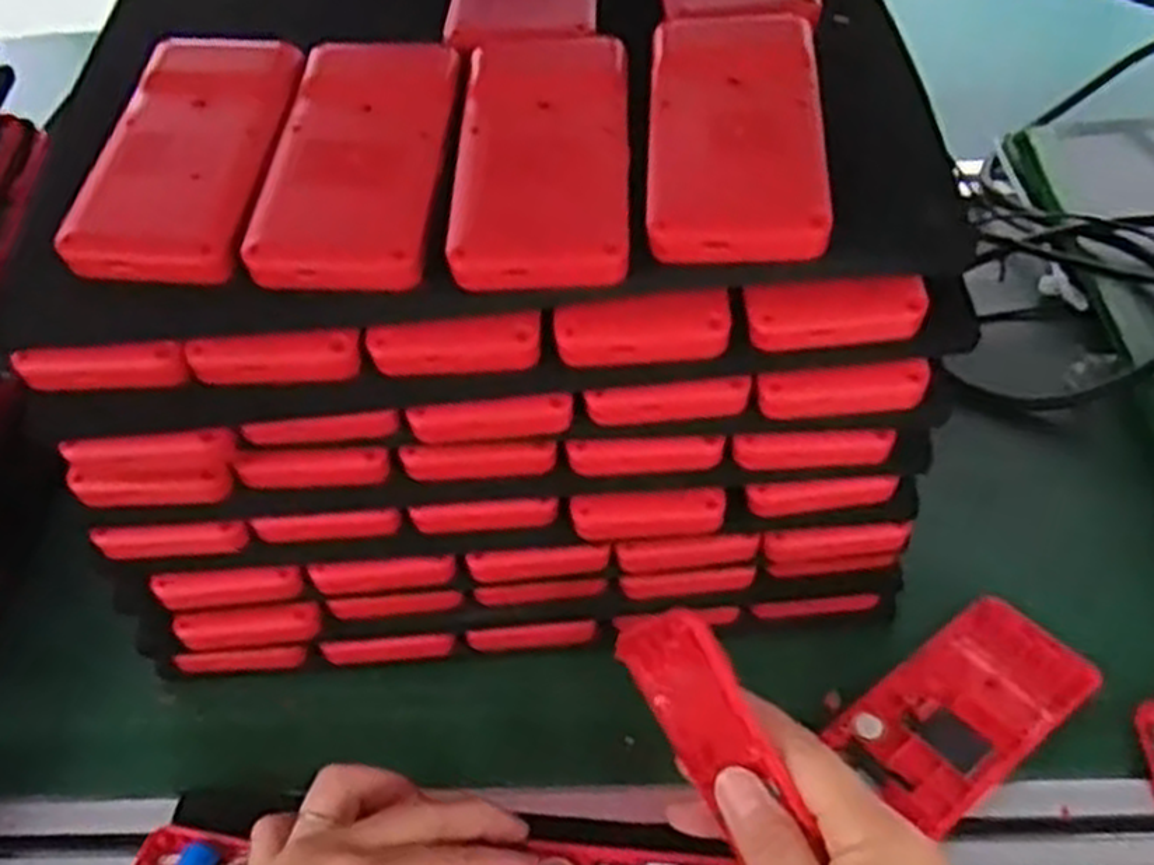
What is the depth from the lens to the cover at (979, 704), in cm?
47.3
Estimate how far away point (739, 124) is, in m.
0.397
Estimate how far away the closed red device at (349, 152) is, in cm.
41.3
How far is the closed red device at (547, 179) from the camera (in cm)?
40.7
